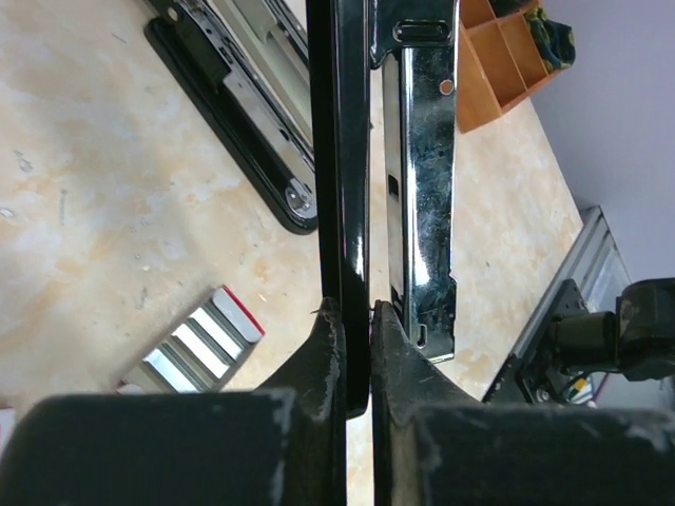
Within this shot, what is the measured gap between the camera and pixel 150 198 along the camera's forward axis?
251 millimetres

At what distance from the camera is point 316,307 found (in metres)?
0.31

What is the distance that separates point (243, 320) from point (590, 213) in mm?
634

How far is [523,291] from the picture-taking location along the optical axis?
1.631ft

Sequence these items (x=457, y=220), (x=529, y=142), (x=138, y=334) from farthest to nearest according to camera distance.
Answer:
1. (x=529, y=142)
2. (x=457, y=220)
3. (x=138, y=334)

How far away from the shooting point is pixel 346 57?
3.79 inches

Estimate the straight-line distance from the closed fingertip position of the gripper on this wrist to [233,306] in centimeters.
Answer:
13.0

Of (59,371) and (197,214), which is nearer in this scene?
(59,371)

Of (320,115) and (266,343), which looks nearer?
(320,115)

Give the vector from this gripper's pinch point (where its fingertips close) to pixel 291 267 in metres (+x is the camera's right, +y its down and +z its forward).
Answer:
(-0.038, -0.010, 0.152)

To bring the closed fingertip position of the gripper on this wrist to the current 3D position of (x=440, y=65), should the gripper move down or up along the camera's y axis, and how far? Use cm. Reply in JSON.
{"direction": "up", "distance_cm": 6.6}

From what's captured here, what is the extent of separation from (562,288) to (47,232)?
533mm

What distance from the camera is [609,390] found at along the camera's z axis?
1.898ft

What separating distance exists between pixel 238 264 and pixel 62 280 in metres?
0.09

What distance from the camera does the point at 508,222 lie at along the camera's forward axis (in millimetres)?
509

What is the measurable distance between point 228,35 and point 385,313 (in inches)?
8.61

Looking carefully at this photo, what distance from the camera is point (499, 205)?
503 millimetres

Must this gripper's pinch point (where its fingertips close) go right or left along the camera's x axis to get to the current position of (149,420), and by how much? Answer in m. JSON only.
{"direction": "left", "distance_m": 0.022}

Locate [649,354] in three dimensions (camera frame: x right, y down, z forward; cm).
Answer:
(28.6, 9.3, 39.9)

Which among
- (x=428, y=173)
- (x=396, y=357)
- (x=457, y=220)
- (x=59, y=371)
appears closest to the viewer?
(x=396, y=357)

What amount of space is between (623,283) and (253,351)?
67.6 centimetres

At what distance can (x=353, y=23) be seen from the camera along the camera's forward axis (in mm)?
95

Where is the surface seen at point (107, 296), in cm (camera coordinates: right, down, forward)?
(-11.2, 2.1, 22.7)

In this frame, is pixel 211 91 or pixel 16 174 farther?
pixel 211 91

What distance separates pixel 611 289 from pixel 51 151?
71.3 centimetres

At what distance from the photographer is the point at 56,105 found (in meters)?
0.23

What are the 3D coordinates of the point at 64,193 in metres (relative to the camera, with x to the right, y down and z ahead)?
(-0.131, -0.029, 0.225)
